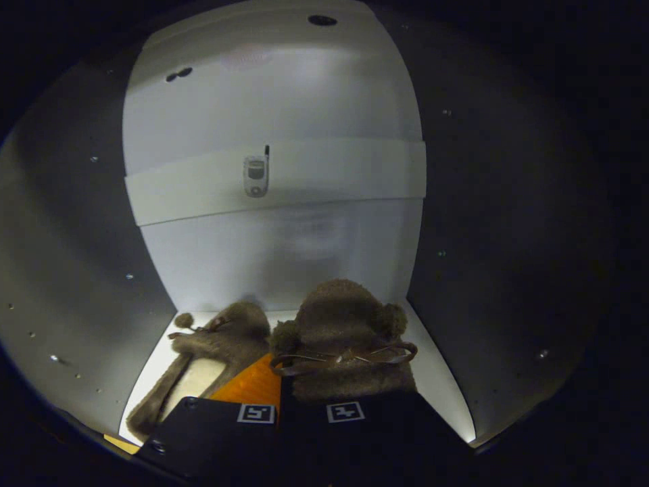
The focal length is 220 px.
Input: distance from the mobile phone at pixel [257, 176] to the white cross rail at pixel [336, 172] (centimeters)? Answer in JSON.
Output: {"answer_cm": 6.4}
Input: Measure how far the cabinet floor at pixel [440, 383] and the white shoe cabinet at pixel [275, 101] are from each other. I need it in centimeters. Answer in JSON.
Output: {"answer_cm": 30.4}
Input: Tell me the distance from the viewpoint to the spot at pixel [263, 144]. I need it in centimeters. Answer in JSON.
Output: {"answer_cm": 15.6}
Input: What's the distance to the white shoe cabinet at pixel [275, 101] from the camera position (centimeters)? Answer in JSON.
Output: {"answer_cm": 14.0}
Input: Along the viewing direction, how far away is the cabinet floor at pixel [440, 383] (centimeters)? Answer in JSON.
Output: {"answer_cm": 13.8}
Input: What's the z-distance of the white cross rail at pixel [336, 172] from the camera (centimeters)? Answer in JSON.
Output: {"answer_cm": 17.4}
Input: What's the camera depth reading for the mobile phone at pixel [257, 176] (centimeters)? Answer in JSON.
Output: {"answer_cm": 16.7}
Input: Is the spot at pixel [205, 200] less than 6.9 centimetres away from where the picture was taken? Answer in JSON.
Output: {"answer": false}
